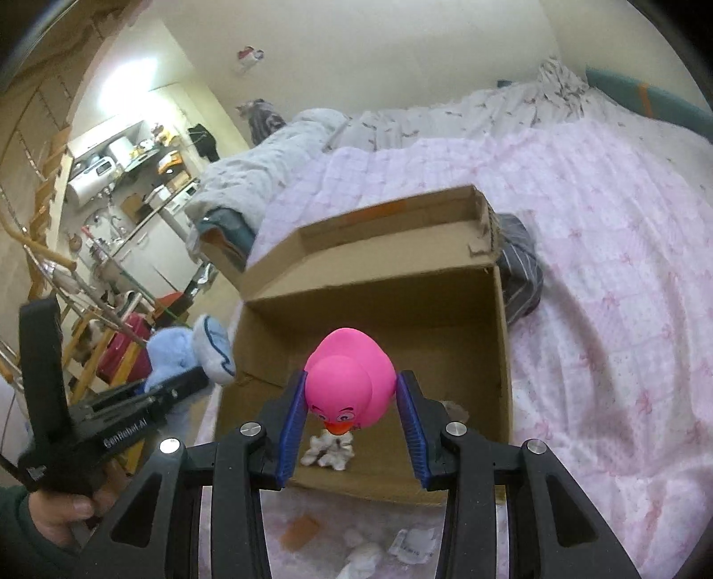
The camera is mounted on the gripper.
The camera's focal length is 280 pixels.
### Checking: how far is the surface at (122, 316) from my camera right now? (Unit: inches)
Close to 66.3 inches.

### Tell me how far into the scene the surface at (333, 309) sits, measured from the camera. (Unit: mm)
302 millimeters.

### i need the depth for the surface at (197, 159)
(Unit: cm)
About 242.7 centimeters from the camera.

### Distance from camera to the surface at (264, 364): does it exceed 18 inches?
no

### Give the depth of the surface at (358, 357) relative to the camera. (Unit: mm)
The surface at (358, 357) sits about 109 millimeters away.

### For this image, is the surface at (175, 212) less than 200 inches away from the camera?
yes

